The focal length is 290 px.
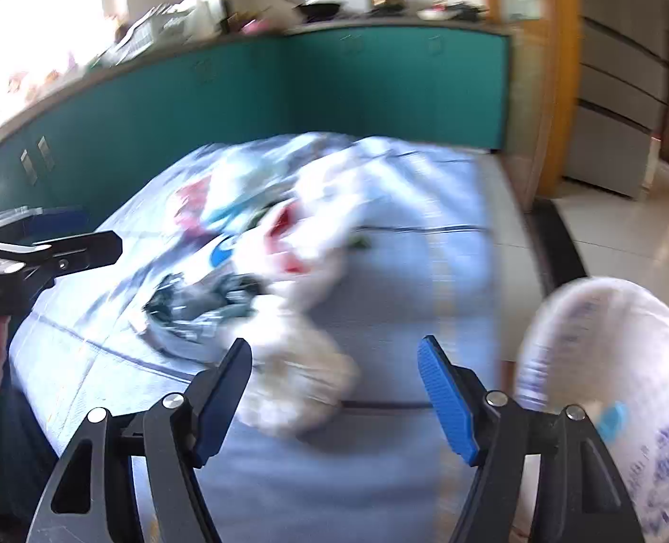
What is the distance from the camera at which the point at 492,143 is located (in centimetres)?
143.9

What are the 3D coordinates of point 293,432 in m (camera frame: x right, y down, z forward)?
(-0.024, 0.093, 0.149)

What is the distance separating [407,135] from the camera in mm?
1590

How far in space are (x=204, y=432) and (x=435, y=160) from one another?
0.396m

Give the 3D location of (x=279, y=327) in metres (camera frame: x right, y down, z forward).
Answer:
(-0.027, 0.028, 0.142)

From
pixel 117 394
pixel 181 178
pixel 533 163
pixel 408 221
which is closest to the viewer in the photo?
pixel 117 394

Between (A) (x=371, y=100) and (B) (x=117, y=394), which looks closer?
(B) (x=117, y=394)

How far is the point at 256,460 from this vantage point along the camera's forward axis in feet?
0.450

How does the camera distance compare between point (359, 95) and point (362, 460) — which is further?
point (359, 95)

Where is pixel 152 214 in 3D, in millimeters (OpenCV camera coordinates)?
(-267, -82, 365)

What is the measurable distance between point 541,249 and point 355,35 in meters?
1.419

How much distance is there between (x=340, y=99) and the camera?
5.008ft

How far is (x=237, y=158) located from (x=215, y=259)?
88mm

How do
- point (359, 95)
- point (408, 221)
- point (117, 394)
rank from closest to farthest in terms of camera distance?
point (117, 394) < point (408, 221) < point (359, 95)

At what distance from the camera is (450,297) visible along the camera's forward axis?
20.7 cm

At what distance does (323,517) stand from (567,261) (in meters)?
1.149

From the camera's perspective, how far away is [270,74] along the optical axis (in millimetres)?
1316

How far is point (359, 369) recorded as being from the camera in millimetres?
176

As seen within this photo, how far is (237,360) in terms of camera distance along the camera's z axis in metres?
0.099

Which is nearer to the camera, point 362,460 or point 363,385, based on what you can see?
point 362,460

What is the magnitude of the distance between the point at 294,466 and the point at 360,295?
0.426 feet

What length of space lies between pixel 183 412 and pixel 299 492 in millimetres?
100

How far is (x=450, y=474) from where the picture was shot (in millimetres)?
121
